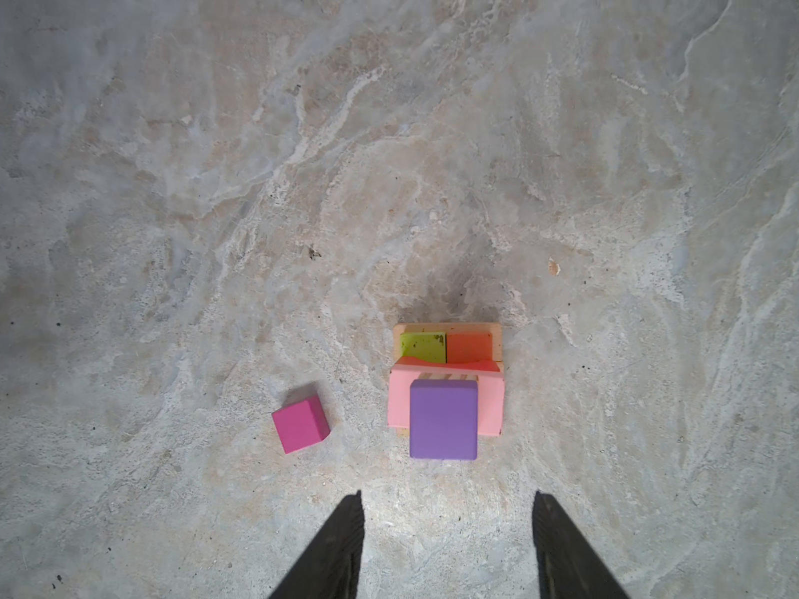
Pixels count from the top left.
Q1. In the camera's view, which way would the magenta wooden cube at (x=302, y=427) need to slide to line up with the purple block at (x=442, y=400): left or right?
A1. right

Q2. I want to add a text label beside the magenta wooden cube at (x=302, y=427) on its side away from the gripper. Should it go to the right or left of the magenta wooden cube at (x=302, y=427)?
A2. left

